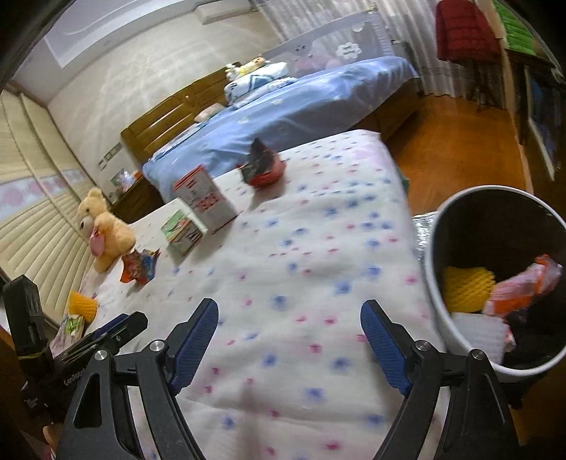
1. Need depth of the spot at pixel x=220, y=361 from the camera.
Around 15 centimeters.
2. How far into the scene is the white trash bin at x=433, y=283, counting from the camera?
Around 14 centimeters.
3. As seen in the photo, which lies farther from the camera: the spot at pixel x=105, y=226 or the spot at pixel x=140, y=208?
The spot at pixel x=140, y=208.
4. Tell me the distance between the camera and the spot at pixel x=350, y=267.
Around 16 centimeters.
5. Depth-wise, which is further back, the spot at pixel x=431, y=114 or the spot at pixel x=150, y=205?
The spot at pixel x=150, y=205.
